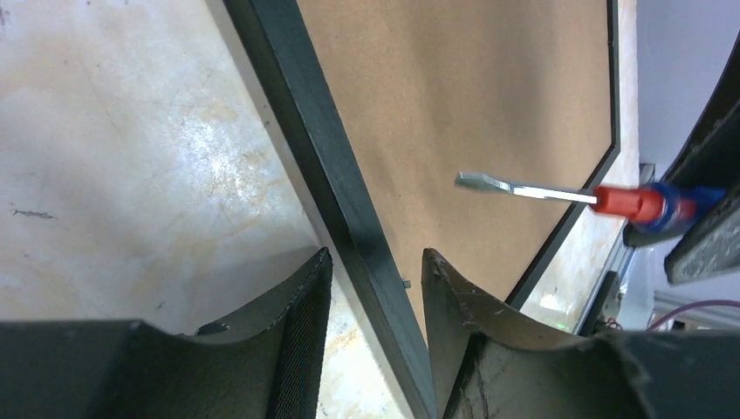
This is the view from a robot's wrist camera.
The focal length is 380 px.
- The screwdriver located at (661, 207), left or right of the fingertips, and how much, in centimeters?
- right: 11.0 centimeters
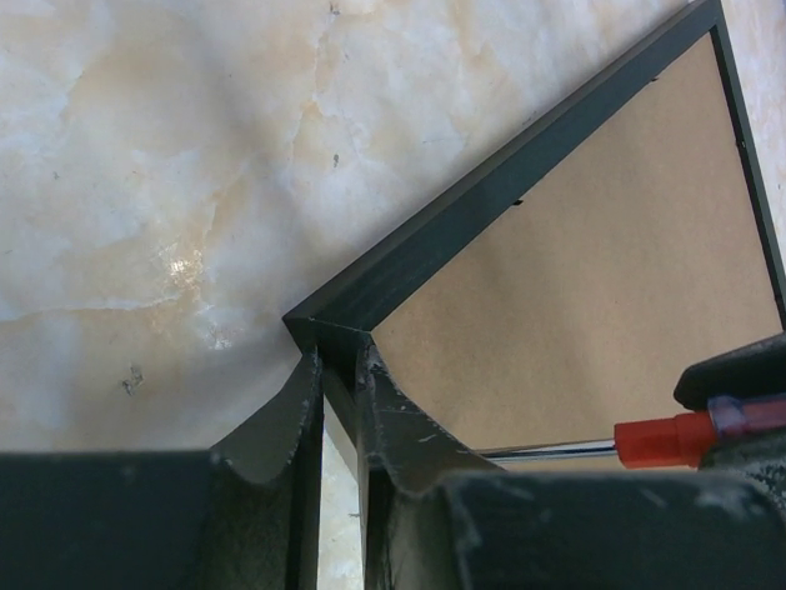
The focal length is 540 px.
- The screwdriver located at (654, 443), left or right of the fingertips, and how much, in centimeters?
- right: 7.7 centimeters
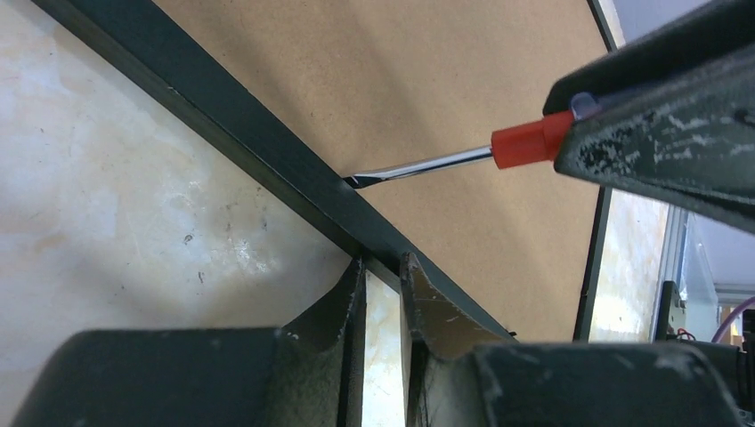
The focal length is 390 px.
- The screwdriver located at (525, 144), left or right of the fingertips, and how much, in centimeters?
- right: 4.0 centimeters
